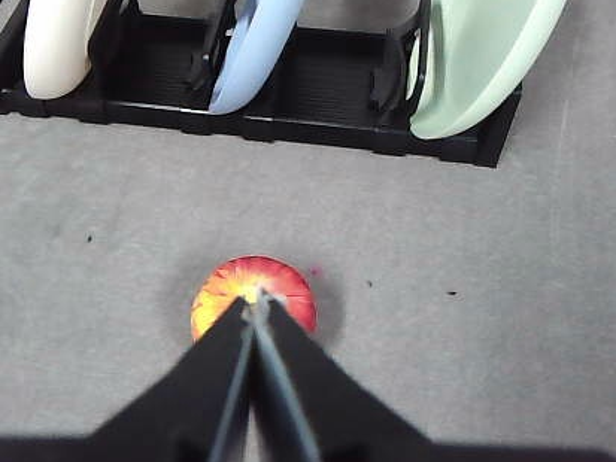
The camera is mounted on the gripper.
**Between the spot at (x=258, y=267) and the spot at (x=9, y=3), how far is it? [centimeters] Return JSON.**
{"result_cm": 39.0}

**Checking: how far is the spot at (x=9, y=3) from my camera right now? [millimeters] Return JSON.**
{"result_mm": 586}

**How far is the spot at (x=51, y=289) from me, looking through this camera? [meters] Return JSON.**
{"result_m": 0.442}

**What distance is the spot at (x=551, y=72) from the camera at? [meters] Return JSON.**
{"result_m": 0.555}

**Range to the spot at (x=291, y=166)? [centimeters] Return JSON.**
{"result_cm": 50.2}

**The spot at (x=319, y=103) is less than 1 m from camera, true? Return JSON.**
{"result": true}

